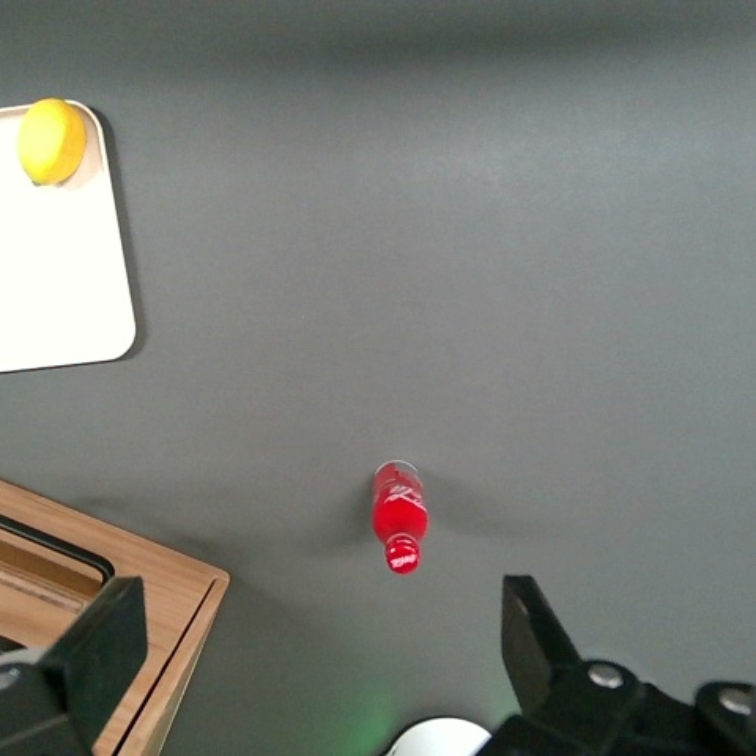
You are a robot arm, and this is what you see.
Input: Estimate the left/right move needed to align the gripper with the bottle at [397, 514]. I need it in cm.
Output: right by 4.6 centimeters
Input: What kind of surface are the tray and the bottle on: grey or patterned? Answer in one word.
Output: Grey
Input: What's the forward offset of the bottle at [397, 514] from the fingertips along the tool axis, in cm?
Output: 38.1 centimeters
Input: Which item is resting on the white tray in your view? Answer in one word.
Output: Lemon
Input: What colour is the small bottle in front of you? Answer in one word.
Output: Red
